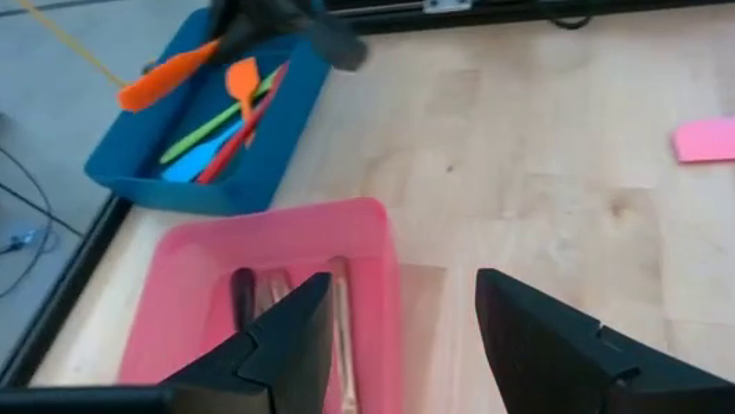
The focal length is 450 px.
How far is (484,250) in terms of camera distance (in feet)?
1.118

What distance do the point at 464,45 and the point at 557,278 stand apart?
0.272m

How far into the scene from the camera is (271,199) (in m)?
0.425

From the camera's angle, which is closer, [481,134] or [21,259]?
[481,134]

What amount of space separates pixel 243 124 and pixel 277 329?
427 millimetres

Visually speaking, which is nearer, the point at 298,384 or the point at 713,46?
the point at 298,384

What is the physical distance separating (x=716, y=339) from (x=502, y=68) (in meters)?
0.283

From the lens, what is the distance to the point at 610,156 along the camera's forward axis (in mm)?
353

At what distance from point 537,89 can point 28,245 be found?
220.7 centimetres

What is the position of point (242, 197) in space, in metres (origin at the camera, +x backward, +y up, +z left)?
(-0.382, 0.008, 0.107)

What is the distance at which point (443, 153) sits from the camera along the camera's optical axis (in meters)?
0.402

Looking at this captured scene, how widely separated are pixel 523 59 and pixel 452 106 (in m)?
0.085

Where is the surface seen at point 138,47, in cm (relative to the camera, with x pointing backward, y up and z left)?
(-258.0, 92.7, 133.7)

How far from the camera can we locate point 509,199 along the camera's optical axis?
14.12 inches

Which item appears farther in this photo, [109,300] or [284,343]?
[109,300]

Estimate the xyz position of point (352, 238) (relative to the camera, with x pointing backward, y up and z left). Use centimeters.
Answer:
(-34.8, -2.4, 1.2)

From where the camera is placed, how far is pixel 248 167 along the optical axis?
37.7 cm

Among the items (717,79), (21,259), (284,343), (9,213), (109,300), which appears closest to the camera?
(284,343)

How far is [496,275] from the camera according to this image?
0.100m

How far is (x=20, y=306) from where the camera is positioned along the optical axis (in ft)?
5.593

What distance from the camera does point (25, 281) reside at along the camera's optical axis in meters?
1.776

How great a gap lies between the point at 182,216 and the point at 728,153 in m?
0.466

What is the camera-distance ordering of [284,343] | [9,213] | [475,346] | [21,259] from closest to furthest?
[284,343], [475,346], [21,259], [9,213]
